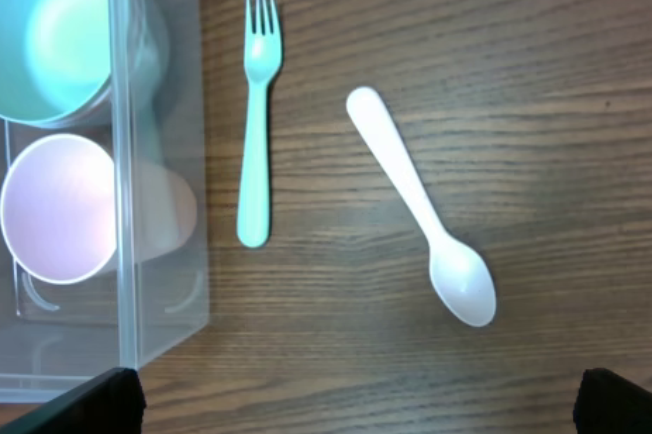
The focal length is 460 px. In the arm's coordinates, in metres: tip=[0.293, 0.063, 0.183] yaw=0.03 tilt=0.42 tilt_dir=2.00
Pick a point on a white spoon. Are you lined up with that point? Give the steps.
White spoon: at (458, 271)
Where the gripper would land: (407, 272)
Error right in the image ≈ 0.030 m
Error up in the image ≈ 0.003 m
Image right, in the arm's axes = (cos(yaw), sin(yaw)) = (cos(0.03), sin(0.03)) = (1.000, 0.030)
Image up, in the arm's axes = (-sin(yaw), cos(yaw)) = (-0.030, 1.000)
Move = error right · image right + error up · image up = 0.030 · (1.000, 0.030) + 0.003 · (-0.030, 1.000) = (0.030, 0.004) m
New position = tip + move = (0.293, 0.063) + (0.030, 0.004) = (0.323, 0.067) m
Distance to move = √(0.030² + 0.004²) = 0.030 m
Lined up (within 0.02 m)? 0.030 ≥ 0.02, so no
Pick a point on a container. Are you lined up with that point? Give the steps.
Container: at (41, 334)
Where the gripper would land: (407, 272)
Error right in the image ≈ -0.266 m
Error up in the image ≈ -0.053 m
Image right, in the arm's axes = (cos(yaw), sin(yaw)) = (cos(0.03), sin(0.03)) = (1.000, 0.030)
Image up, in the arm's axes = (-sin(yaw), cos(yaw)) = (-0.030, 1.000)
Move = error right · image right + error up · image up = -0.266 · (1.000, 0.030) + (-0.053) · (-0.030, 1.000) = (-0.264, -0.061) m
New position = tip + move = (0.293, 0.063) + (-0.264, -0.061) = (0.029, 0.002) m
Distance to move = √((-0.264)² + (-0.061)²) = 0.271 m
Lined up (within 0.02 m)? 0.271 ≥ 0.02, so no
